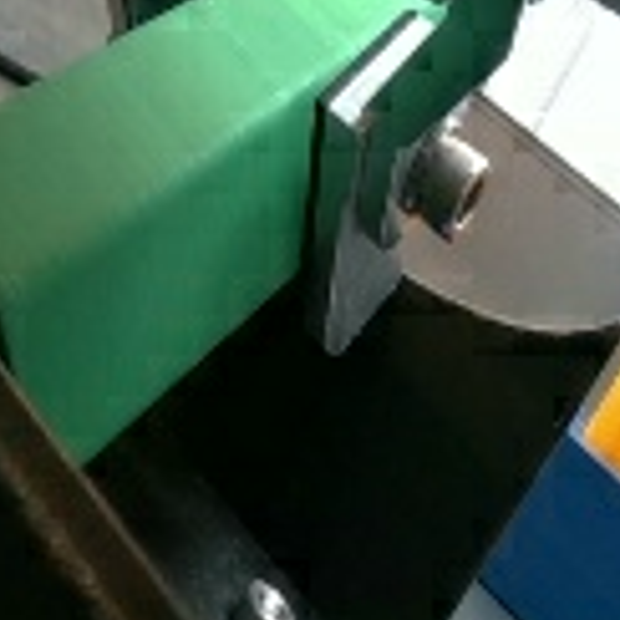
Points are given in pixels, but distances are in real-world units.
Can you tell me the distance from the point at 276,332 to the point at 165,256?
6.1 centimetres

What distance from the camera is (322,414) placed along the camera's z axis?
0.523ft

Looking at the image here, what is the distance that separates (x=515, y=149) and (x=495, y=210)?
36mm

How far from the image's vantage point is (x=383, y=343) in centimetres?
15.6

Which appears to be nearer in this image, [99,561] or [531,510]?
[99,561]

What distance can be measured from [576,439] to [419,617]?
0.472 ft

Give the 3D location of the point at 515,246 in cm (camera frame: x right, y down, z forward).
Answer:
(14.3, -3.3, 58.1)

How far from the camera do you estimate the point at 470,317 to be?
151 mm

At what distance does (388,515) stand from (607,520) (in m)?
0.146

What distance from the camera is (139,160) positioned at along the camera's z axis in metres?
0.101

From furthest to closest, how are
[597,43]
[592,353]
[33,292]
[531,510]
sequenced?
[597,43] → [531,510] → [592,353] → [33,292]

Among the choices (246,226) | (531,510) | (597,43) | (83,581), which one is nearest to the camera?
(83,581)

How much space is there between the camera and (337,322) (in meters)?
0.137

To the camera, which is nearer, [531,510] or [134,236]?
[134,236]

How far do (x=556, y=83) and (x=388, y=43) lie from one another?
166.9 cm

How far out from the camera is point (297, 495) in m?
0.160

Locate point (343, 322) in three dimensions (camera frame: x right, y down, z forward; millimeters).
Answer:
(5, 2, 138)

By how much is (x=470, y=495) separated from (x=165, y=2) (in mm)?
87

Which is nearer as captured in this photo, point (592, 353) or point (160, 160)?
point (160, 160)

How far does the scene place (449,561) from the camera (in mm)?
150

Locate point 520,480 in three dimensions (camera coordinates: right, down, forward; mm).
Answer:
(37, 23, 147)

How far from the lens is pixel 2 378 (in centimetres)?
7.1

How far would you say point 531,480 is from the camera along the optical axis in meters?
0.146
